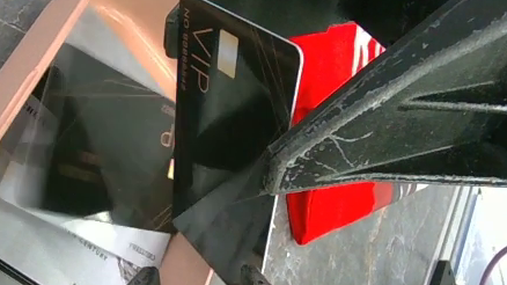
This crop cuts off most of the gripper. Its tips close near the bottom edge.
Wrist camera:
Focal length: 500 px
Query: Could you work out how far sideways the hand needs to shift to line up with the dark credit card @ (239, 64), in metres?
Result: Right 0.011 m
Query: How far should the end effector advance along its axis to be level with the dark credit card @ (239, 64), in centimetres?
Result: ~3.2 cm
